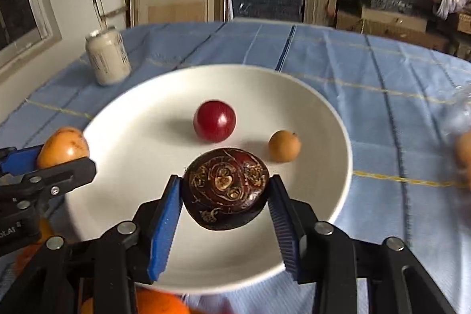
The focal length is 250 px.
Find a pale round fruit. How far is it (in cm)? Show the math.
Position in the image: (284, 145)
Opposite edges: (268, 146), (300, 146)
Apparent span = 300 − 268 = 32 px
Physical span ≈ 2.8 cm
Depth = focal length × physical span / apparent span = 250 × 2.8 / 32 = 21.9 cm
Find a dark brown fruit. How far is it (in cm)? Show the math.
Position in the image: (224, 183)
Opposite edges: (183, 183), (265, 194)
Apparent span = √((265 − 183)² + (194 − 183)²) = 83 px
Physical span ≈ 3.9 cm
Depth = focal length × physical span / apparent span = 250 × 3.9 / 83 = 11.7 cm
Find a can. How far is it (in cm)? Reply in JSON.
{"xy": [104, 44], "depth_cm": 34.3}
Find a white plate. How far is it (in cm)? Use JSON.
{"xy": [142, 140], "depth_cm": 26.1}
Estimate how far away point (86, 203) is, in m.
0.179
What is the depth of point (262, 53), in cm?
41.2
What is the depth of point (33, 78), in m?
0.949
